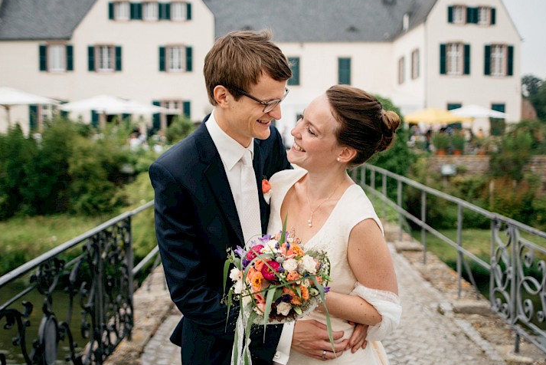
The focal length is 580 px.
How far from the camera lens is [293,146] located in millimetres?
2282

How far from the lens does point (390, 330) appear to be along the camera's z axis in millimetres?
2169

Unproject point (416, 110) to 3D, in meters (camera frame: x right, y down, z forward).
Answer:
(7.23, -3.64, 29.26)

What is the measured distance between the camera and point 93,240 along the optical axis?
430 cm

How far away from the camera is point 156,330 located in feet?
18.2

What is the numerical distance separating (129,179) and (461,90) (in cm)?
1891

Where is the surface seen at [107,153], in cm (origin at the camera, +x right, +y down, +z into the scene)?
(-505, -88, 1777)

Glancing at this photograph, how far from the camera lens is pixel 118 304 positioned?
16.6 feet

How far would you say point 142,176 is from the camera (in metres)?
16.9

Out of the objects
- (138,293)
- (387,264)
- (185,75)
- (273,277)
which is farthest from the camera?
(185,75)

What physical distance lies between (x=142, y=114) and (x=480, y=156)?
53.3 ft

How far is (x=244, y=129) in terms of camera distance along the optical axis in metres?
2.17

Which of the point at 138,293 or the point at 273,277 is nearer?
the point at 273,277

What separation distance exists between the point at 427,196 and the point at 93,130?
10.7m

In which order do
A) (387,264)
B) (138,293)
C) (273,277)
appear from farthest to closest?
(138,293) → (387,264) → (273,277)

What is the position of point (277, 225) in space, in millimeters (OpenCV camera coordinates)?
(19, 174, 2350)

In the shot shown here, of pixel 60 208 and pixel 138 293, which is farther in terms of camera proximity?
pixel 60 208

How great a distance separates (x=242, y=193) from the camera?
2245 millimetres

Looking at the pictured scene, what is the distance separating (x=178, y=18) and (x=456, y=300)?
2702 cm

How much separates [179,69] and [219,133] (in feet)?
95.3

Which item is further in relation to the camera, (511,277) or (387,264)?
(511,277)

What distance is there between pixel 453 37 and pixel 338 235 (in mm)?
29729

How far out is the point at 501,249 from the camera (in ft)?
17.6
